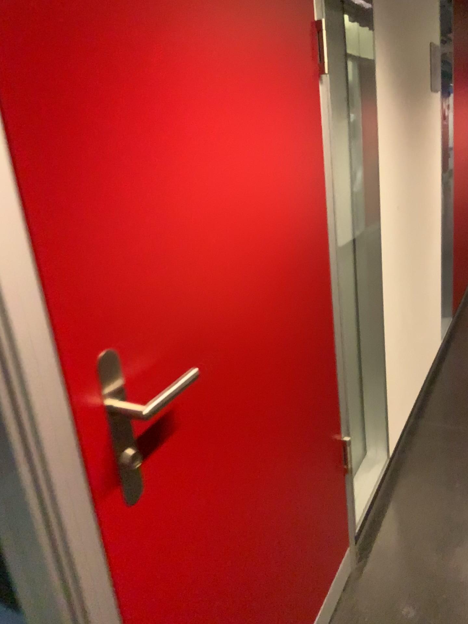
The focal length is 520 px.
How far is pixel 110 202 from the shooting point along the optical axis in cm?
68

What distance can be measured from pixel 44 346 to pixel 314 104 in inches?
38.3

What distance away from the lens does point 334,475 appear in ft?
5.10

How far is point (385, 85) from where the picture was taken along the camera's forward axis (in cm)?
191

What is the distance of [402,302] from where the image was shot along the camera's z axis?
2387 mm

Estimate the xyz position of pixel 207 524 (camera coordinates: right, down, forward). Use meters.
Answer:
(-0.05, 0.39, 0.94)

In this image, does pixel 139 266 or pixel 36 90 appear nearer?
pixel 36 90

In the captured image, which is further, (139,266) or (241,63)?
(241,63)

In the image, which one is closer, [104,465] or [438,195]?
[104,465]

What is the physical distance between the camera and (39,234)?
583 millimetres

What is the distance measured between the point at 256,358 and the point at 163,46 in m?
0.60

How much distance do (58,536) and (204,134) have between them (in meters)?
0.63

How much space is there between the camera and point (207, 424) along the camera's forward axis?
917 mm

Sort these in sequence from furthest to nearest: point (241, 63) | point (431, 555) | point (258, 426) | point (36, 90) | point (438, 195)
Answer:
1. point (438, 195)
2. point (431, 555)
3. point (258, 426)
4. point (241, 63)
5. point (36, 90)

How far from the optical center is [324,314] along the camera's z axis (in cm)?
143

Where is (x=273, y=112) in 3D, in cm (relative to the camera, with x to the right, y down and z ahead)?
(8, -40, 108)

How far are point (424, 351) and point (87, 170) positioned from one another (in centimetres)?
249

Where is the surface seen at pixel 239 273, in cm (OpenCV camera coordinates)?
(1, -6, 100)

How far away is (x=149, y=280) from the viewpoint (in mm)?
756

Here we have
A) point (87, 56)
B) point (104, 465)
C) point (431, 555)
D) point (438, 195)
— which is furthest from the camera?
point (438, 195)

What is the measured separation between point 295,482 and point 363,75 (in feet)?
4.31

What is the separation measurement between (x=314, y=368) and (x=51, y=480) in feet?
2.87

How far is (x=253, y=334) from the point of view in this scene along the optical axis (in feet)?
3.47
